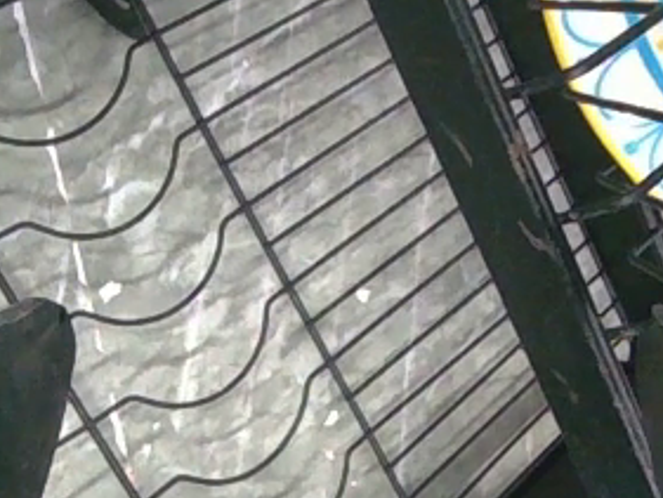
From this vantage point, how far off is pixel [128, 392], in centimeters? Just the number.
38.5
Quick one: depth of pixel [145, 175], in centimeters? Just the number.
38.8
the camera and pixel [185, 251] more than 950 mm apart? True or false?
False
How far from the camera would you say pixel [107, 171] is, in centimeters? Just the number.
38.0
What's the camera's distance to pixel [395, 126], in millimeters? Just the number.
450
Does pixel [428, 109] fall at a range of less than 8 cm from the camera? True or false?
False
